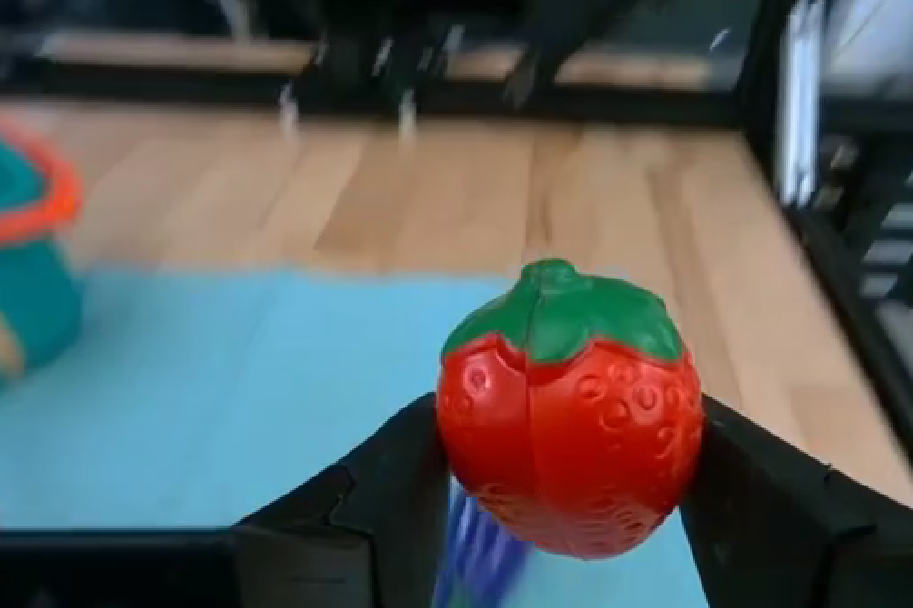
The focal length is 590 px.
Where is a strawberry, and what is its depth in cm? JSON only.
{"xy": [569, 411], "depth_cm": 7.8}
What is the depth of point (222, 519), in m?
0.242
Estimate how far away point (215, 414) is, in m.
0.283
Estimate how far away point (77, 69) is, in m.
0.573
